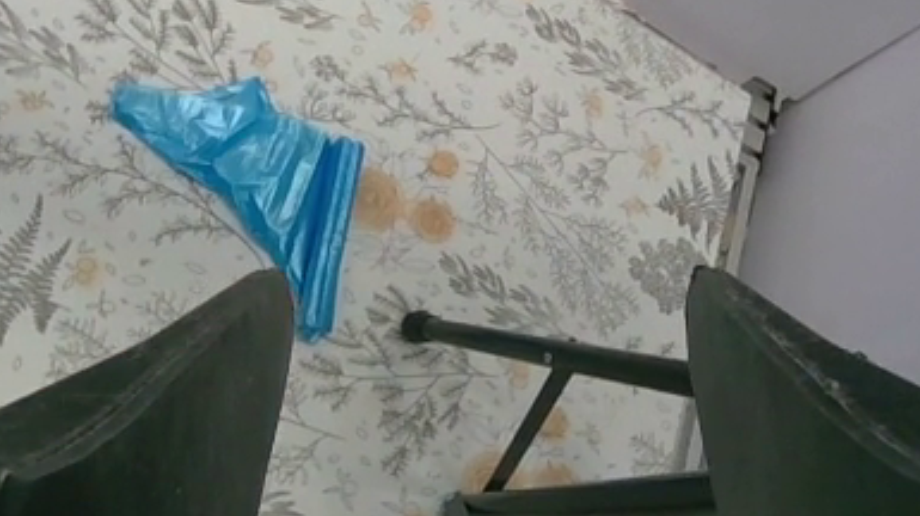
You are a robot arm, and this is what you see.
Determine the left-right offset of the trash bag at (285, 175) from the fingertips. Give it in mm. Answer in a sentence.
With respect to the gripper tips, the lateral displacement of the trash bag at (285, 175) is 118 mm left.

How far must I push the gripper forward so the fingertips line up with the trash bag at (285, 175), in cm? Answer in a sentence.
The axial distance from the jaws to the trash bag at (285, 175) is 26 cm.

